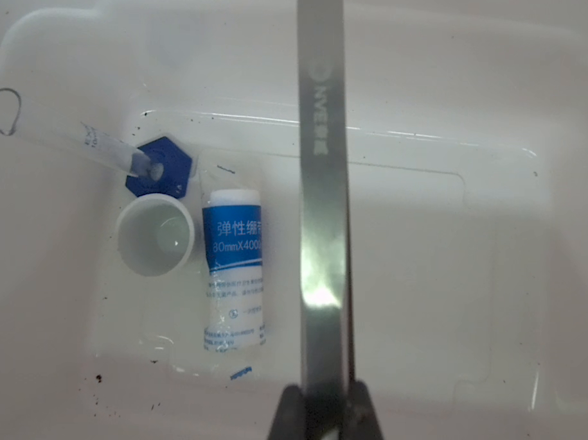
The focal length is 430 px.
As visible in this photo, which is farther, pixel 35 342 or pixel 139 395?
pixel 139 395

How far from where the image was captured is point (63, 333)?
262mm

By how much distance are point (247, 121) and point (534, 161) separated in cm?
18.6

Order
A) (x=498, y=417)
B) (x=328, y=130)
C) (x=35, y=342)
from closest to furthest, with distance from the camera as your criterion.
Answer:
(x=328, y=130) < (x=35, y=342) < (x=498, y=417)

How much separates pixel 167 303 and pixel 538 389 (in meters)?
0.229

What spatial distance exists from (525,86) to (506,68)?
0.020 metres

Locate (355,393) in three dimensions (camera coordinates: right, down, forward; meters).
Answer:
(0.013, 0.033, 0.092)

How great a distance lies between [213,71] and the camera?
0.229 m

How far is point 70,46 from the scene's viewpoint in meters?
0.205

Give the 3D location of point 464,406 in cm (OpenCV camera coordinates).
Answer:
(10.3, 10.3, 26.5)

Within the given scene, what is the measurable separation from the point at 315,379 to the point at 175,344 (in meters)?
0.209

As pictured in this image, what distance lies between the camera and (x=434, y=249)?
269 mm

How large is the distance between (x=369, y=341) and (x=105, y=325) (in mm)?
162

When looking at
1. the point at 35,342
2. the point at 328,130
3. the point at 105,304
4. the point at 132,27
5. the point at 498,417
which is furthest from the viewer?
the point at 105,304

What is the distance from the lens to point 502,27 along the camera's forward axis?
0.153 meters

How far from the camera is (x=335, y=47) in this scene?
0.084 metres

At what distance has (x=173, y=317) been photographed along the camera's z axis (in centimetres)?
28.0

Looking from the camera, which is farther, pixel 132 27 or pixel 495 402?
pixel 495 402

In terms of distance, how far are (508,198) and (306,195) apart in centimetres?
22.3

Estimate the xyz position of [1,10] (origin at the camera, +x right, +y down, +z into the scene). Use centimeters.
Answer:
(-12.1, -8.2, 17.8)

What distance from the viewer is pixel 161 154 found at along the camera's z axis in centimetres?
27.7

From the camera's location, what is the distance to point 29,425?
9.60 inches

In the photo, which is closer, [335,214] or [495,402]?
[335,214]
